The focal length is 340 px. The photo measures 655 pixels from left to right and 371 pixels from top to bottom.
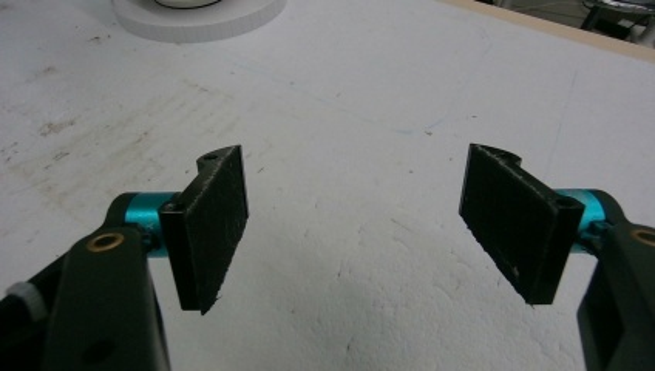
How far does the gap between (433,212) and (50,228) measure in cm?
20.7

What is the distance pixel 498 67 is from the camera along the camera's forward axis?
0.901 feet

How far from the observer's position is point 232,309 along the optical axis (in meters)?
0.152

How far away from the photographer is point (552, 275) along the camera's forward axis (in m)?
0.078

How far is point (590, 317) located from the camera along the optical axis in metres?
0.070

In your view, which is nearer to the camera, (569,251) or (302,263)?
(569,251)

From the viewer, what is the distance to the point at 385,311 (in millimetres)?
153

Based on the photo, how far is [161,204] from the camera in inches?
3.17

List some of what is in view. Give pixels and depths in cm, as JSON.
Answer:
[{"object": "scuffed white mat", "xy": [348, 101], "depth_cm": 24.6}]

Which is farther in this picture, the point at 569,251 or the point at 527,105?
the point at 527,105

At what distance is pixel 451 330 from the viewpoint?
0.485 ft

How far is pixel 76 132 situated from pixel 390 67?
0.764 ft

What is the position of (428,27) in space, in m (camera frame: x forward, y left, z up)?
(0.315, -0.096, 0.149)

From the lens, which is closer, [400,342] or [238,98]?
[400,342]

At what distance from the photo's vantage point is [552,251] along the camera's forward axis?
0.247 ft

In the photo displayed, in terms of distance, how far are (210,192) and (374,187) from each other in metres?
0.125

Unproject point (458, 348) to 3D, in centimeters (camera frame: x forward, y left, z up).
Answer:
(14.3, -5.6, -7.0)

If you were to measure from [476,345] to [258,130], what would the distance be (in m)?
0.173
